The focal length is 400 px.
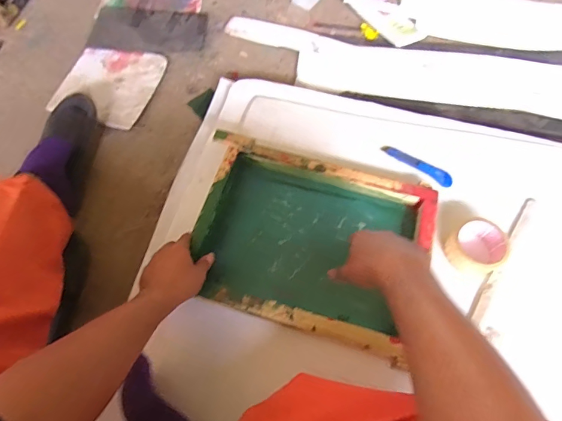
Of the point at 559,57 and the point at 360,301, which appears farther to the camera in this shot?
the point at 559,57

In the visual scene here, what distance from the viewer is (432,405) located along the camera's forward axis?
1.012 ft

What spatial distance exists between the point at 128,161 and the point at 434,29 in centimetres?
81.0

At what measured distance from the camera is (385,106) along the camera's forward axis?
87.7cm

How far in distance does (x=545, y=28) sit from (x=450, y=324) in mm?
1017

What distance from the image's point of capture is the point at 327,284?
683 millimetres

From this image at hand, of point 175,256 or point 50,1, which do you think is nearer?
point 175,256

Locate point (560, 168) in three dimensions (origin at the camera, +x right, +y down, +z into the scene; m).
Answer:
(0.531, -0.080, 0.790)

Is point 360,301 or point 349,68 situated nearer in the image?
point 360,301

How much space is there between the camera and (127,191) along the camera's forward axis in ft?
2.70

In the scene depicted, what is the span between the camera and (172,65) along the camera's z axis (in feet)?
3.13

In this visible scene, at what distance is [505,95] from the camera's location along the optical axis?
3.083ft

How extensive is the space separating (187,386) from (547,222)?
27.21 inches

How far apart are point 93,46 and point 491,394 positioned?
3.455ft

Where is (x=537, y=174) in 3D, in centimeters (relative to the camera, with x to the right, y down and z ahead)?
(48.3, -6.7, 78.2)

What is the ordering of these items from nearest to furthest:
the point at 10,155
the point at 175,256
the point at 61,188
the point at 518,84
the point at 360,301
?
1. the point at 175,256
2. the point at 360,301
3. the point at 61,188
4. the point at 10,155
5. the point at 518,84

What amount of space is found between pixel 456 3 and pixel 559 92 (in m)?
0.35

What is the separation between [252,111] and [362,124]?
0.23 m

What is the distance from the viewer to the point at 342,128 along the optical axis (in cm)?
81.3

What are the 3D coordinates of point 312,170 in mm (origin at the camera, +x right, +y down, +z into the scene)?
(57, -74, 743)

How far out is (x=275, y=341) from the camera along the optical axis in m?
0.67

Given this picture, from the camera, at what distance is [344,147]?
79.0 centimetres

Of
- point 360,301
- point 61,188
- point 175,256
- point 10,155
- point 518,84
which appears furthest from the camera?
point 518,84
